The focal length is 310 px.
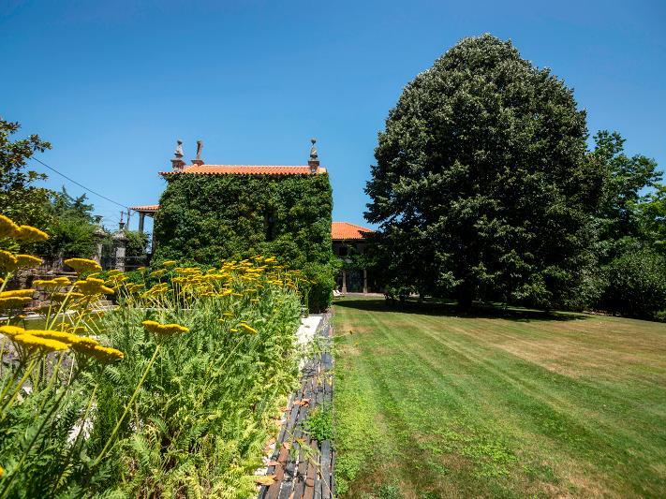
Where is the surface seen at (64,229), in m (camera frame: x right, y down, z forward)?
(-19.46, -1.42, 22.00)

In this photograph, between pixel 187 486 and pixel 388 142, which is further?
pixel 388 142

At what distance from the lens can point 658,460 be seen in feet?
10.5

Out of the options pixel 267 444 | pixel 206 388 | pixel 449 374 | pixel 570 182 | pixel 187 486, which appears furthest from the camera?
pixel 570 182

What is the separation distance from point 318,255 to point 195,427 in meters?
13.8

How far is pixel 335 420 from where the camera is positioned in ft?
11.9

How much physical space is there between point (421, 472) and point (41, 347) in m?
3.04

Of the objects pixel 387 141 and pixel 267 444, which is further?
pixel 387 141

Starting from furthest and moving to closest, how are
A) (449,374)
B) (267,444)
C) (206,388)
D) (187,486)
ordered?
(449,374) → (267,444) → (206,388) → (187,486)

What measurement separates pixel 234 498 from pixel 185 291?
9.86 feet

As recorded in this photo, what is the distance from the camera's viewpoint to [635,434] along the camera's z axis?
368 centimetres

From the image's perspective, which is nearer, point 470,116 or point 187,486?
point 187,486

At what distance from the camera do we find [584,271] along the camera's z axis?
1553 centimetres

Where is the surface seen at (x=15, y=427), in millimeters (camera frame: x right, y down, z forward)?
(-1585, 888, 1513)

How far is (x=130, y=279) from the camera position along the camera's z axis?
13952mm

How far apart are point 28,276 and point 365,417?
41.1ft

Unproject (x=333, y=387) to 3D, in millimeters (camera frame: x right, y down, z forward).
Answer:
(-4, 2089, 4672)

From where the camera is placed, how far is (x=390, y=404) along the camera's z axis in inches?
168

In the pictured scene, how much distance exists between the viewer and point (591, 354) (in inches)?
300

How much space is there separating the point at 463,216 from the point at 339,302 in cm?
1000

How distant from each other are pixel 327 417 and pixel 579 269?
16.9 m

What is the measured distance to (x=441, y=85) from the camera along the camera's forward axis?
16211 mm

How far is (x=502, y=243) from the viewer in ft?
46.4
